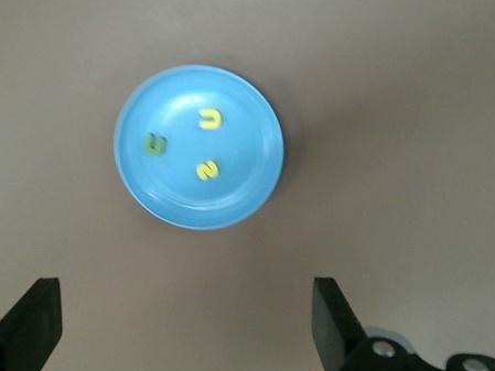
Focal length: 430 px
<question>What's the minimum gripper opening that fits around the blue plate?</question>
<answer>The width across the blue plate works out to 19.8 centimeters.</answer>
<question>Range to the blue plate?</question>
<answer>Looking through the camera, the blue plate is about 51.4 centimeters away.</answer>
